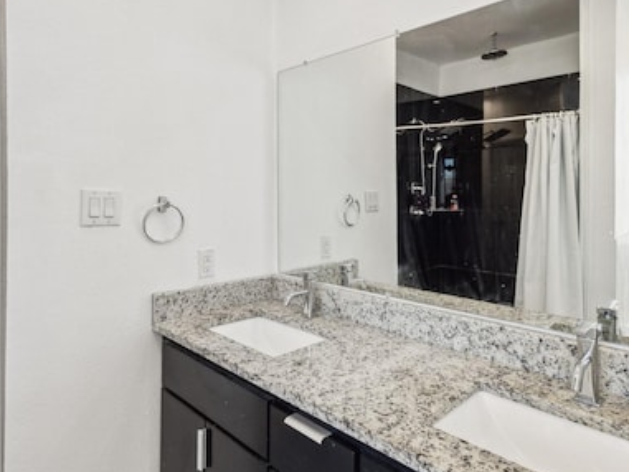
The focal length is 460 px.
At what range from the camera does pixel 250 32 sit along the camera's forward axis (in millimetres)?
1887

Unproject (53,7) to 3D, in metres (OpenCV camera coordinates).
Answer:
(-0.82, -0.72, 1.37)

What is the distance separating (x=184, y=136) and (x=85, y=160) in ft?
1.22

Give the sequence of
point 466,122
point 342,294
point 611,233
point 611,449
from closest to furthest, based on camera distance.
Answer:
point 611,449, point 611,233, point 466,122, point 342,294

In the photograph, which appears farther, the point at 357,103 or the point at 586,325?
the point at 357,103

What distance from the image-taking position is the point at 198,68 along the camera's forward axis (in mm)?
1723

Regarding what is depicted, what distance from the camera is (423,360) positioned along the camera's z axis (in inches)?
51.7

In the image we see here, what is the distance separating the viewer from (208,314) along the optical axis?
5.76ft

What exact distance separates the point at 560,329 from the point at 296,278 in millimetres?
1036

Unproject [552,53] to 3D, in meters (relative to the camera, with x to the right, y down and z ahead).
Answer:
(0.65, -0.50, 1.22)

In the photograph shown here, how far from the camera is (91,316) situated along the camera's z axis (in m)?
1.52

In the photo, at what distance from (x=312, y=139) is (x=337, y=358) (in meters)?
0.97

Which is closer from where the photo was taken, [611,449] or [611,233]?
[611,449]

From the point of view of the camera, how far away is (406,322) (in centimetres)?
152

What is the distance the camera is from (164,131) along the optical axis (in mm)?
1641

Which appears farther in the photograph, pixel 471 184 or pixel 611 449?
pixel 471 184

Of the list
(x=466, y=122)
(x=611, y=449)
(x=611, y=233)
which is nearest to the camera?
(x=611, y=449)

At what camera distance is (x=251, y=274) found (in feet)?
6.48

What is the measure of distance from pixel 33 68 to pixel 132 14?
0.40 metres

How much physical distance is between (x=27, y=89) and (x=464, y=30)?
1.35 m

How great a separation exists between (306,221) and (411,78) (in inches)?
28.9

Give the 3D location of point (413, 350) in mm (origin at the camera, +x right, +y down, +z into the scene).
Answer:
(294, 336, 1394)

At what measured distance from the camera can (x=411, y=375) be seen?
47.4 inches
